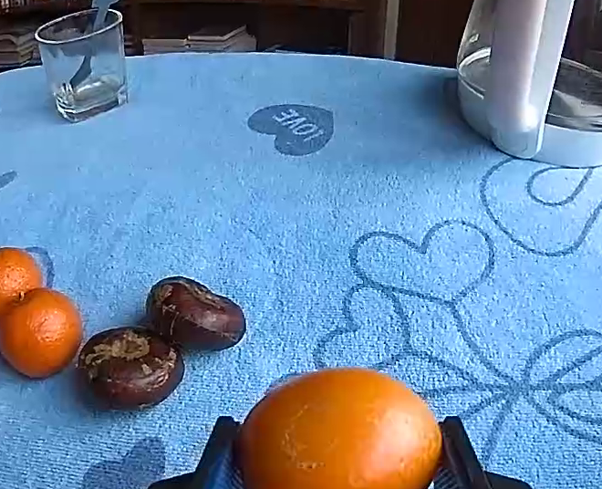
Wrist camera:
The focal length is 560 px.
Q: closest to cam between the spot at (129,431) and the spot at (412,332)?
A) the spot at (412,332)
B) the spot at (129,431)
A: B)
Q: I need the depth offset of the spot at (502,100) relative to the spot at (586,380), please.
A) 0.035 metres
B) 0.059 metres
C) 0.097 metres
A: C)
Q: Say which is nearer to the lens: the spot at (14,306) or the spot at (400,148).
A) the spot at (400,148)
B) the spot at (14,306)
A: B)
Q: Using depth, how far is the spot at (400,148) from the spot at (40,366)?
A) 1.163 metres
B) 0.556 metres
C) 0.266 metres
A: C)
Q: how far between the spot at (129,431) and the spot at (412,332)
A) 0.272 metres
B) 0.060 metres
C) 0.127 metres
A: C)
Q: What's the depth of the spot at (40,366) in this frame?
A) 0.456 metres
B) 0.974 metres
C) 0.100 metres
D) 0.213 metres
A: D)
Q: How far off is the spot at (14,306) from the spot at (586,380)?
A) 0.458 metres
B) 0.250 metres
C) 0.839 metres
A: B)
